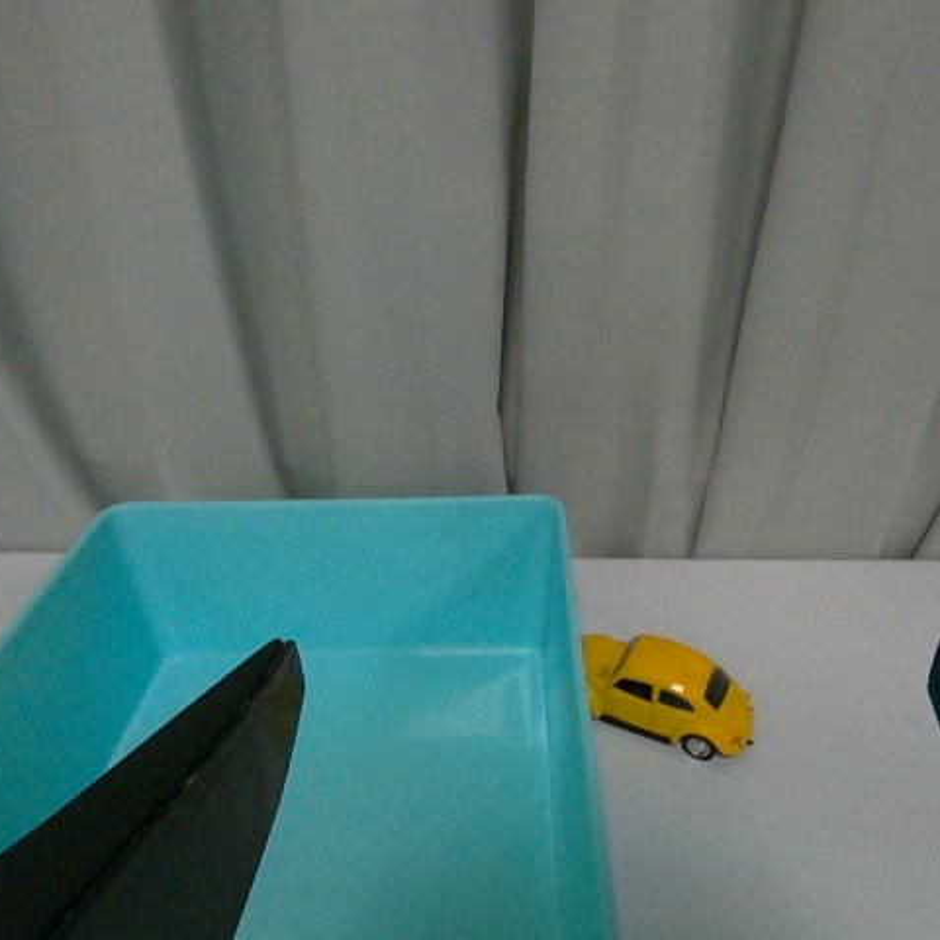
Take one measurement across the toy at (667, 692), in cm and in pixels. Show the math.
Physical size: about 4.9 cm
Edge pixels: (650, 736), (686, 647)
Size in pixels = sqrt((686 - 650)^2 + (736 - 647)^2) = 96 px
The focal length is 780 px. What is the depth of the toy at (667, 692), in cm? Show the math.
Distance from the camera = focal length * physical size / size in pixels = 780 * 4.9 / 96 = 39.8 cm
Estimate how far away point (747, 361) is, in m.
0.447
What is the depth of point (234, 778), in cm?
8.1
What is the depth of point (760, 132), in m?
0.396
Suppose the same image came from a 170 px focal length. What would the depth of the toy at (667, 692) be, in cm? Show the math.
Distance from the camera = focal length * physical size / size in pixels = 170 * 4.9 / 96 = 8.7 cm
